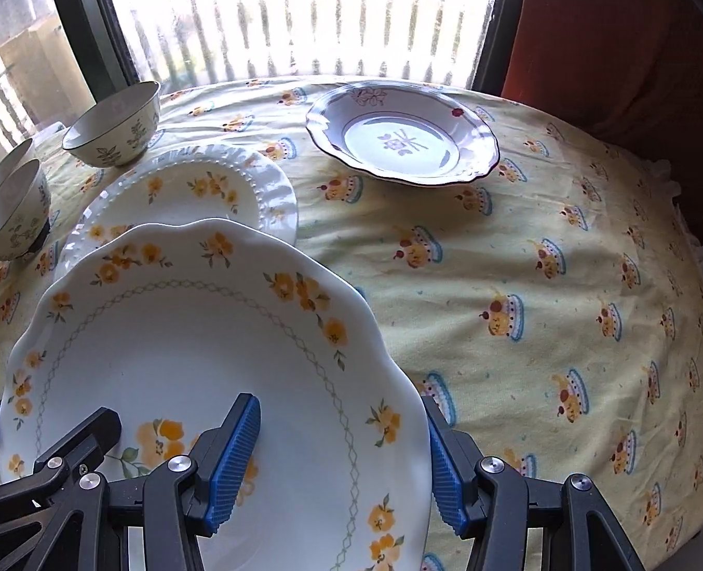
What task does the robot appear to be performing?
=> The gripper appears to be picking up or placing a large plate at a table.
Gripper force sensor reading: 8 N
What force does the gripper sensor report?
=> The gripper force sensor reports 8 N.
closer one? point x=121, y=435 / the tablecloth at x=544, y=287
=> Point x=121, y=435
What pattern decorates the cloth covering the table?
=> Small repeated dessert-like motifs with blue-striped bases
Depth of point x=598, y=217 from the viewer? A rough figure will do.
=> 28 cm
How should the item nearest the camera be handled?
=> The plate should be held firmly but gently and set down slowly, as it may chip or break.
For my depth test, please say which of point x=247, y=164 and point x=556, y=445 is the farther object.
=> Point x=247, y=164
